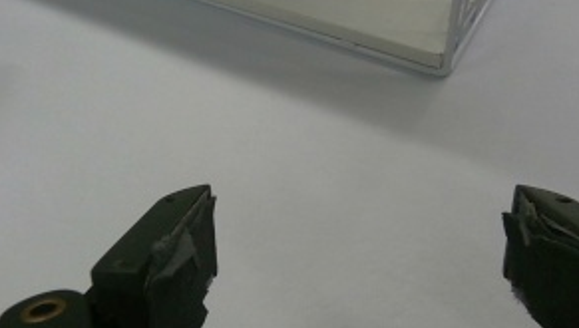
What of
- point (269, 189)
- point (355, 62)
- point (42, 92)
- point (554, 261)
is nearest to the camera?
point (554, 261)

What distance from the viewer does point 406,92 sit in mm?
224

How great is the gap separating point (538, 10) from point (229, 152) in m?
0.19

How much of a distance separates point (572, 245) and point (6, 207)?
0.848ft

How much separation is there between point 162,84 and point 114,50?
5.2cm

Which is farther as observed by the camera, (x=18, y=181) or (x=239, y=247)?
(x=18, y=181)

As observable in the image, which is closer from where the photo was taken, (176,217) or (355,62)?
(176,217)

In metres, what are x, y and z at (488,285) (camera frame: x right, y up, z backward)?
(0.080, -0.049, -0.164)

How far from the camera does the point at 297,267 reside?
0.18m

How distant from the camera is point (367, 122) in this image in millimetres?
218

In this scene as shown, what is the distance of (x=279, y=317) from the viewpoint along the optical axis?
176 millimetres

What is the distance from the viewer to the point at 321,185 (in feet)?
0.67

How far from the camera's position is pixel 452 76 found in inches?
8.78

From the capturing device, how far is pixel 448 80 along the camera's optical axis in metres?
0.22

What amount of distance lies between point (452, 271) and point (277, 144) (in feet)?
0.34

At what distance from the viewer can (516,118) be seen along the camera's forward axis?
20.2 cm

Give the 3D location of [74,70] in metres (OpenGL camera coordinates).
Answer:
(-0.135, 0.059, -0.287)

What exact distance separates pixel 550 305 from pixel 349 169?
12.9cm

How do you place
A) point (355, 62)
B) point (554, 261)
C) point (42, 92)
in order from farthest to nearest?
point (42, 92)
point (355, 62)
point (554, 261)

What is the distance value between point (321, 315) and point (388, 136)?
9.2cm

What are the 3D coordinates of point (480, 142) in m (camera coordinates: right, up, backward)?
(0.091, 0.010, -0.199)

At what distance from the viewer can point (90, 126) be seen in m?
0.26

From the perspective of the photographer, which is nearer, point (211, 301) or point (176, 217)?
point (176, 217)
